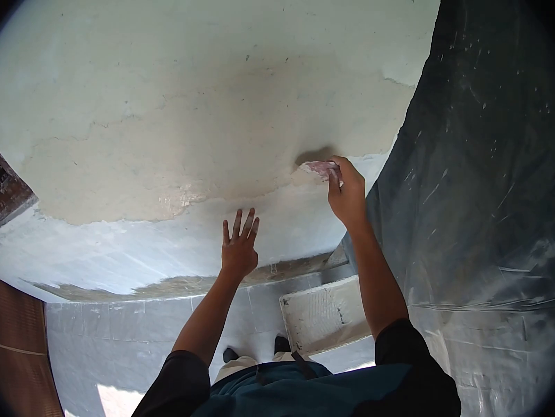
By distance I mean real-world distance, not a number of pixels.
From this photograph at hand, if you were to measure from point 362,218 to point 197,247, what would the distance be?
0.526 m

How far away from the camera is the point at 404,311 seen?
1.023 ft

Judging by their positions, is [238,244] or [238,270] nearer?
[238,270]

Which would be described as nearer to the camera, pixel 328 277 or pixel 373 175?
pixel 373 175

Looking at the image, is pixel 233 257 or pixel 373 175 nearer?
pixel 233 257

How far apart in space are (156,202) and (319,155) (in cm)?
37.3

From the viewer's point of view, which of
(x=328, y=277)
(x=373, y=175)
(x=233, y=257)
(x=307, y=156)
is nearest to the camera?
(x=307, y=156)

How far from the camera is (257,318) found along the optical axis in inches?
48.26

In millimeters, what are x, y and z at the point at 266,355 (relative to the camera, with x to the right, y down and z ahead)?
(-64, 887, 1067)

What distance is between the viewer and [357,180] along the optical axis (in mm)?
348

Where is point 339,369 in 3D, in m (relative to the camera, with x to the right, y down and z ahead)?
(0.409, 1.035, 1.045)

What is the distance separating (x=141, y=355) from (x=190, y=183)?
1.458 meters

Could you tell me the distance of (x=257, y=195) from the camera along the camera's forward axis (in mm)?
499

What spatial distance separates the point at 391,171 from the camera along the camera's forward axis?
0.616 metres

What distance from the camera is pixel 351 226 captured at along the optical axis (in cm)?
36.3

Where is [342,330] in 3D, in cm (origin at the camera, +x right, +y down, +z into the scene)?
(27.5, 50.9, 76.2)

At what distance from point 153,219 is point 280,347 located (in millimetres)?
1073

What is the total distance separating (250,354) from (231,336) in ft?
0.550

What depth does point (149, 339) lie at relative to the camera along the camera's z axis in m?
1.112

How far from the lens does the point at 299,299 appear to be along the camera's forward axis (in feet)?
2.752

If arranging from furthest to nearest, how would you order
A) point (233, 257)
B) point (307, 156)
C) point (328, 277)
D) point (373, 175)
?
point (328, 277)
point (373, 175)
point (233, 257)
point (307, 156)

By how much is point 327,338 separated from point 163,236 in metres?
0.732

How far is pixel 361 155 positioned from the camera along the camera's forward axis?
45.2cm
